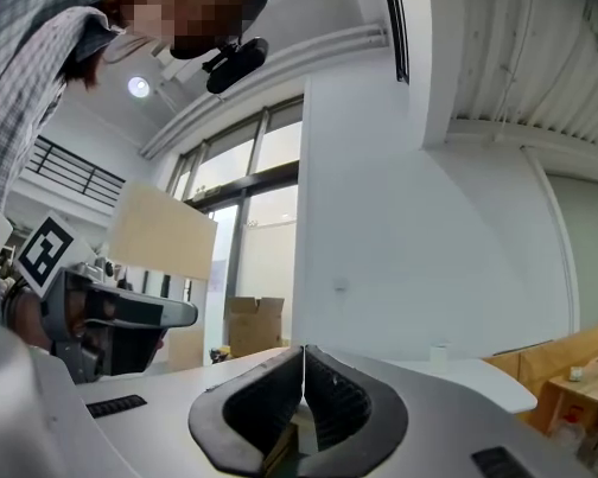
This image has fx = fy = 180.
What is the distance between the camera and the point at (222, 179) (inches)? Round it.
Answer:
About 120 in.
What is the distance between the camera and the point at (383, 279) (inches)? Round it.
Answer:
About 44 in.
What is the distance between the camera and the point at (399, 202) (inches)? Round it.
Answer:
About 49 in.
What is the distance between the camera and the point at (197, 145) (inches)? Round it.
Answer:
About 167 in.
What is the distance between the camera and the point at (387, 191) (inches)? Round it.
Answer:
About 52 in.
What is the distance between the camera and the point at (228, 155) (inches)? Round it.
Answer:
About 129 in.
